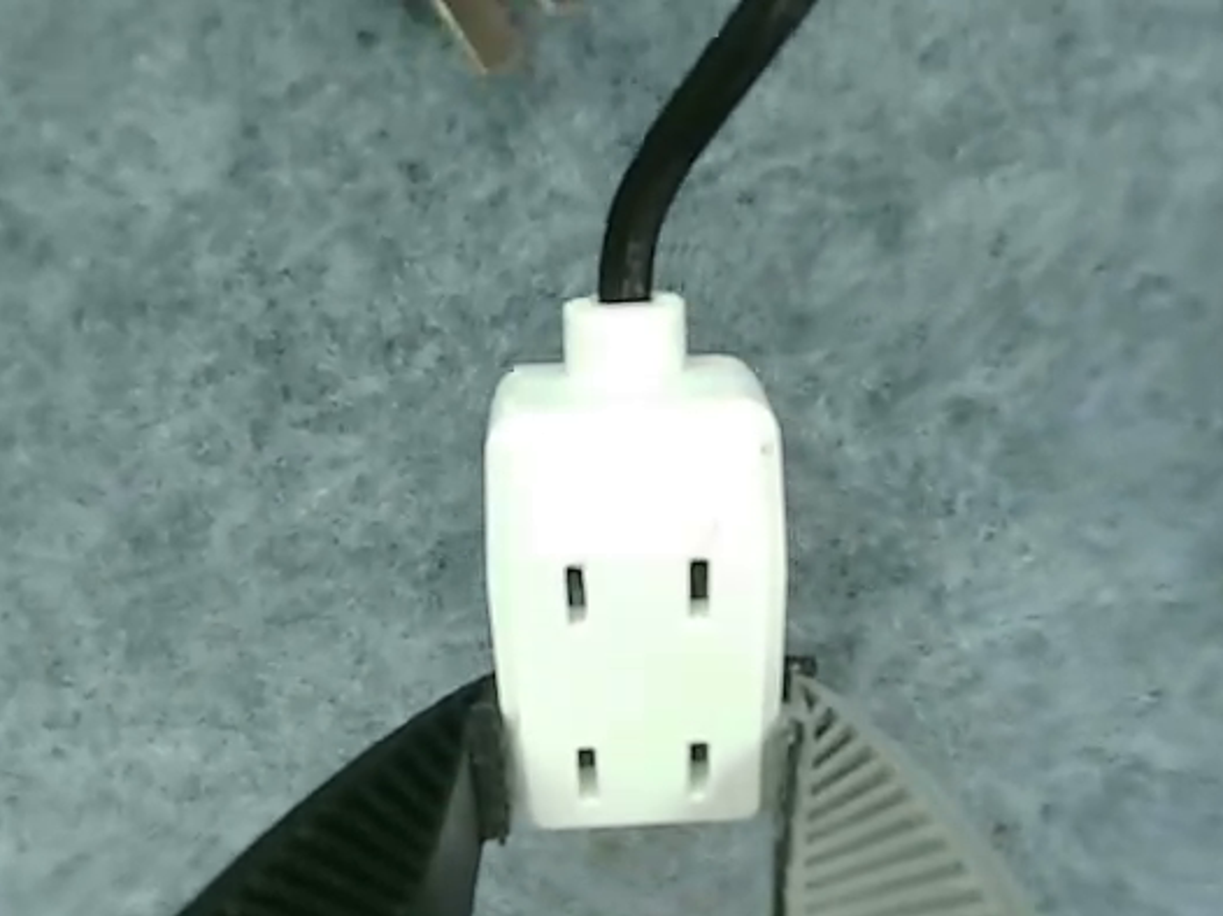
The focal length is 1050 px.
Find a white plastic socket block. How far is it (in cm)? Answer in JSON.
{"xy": [633, 452], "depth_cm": 10.2}
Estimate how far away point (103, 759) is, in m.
0.159
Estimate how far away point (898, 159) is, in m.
0.112
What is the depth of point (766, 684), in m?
0.112
